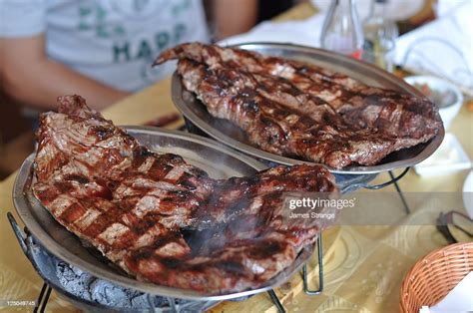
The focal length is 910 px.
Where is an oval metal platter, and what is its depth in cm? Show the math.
Pixel: (100, 264)
Edge pixels: (25, 225), (312, 246)
Apparent span = sqrt((312 - 25)**2 + (246 - 225)**2) = 288 px
Real span ~ 36.0 cm
Distance from the camera = focal length * real span / apparent span = 910 * 36.0 / 288 = 113.8 cm
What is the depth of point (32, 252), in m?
1.104
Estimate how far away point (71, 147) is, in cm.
117.4
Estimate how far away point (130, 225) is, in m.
1.076
